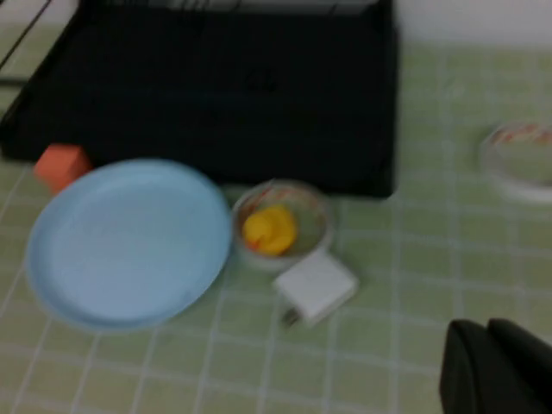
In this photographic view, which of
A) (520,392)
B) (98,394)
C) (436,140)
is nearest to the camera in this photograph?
(520,392)

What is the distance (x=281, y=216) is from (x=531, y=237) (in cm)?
21.5

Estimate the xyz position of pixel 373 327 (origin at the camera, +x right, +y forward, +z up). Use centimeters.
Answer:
(8.0, 41.8, -8.6)

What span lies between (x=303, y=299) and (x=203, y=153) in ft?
0.653

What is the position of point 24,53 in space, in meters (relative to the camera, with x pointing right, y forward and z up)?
(-0.330, 0.699, 0.220)

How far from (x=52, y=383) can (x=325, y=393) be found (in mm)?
218

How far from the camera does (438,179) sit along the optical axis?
50.0cm

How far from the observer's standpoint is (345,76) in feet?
1.906

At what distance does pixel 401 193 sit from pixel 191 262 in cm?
20.5

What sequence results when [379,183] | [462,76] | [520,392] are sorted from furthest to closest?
[462,76] → [379,183] → [520,392]

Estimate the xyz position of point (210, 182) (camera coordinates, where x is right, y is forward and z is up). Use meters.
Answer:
(-0.064, 0.520, 0.037)

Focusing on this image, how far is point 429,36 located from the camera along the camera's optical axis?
0.633 metres

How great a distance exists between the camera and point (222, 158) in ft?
1.706

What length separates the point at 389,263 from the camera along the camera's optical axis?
45.1 centimetres

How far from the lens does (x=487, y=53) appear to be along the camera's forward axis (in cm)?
60.7

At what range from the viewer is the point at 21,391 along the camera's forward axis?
0.421 m

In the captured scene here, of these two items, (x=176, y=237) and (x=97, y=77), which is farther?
(x=97, y=77)

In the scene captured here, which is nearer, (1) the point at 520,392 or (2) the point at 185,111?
(1) the point at 520,392

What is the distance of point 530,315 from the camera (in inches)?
16.20

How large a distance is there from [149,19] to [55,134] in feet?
0.703

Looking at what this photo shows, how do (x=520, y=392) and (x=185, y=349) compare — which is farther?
(x=185, y=349)

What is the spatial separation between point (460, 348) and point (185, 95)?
526 mm

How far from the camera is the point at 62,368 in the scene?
1.402ft
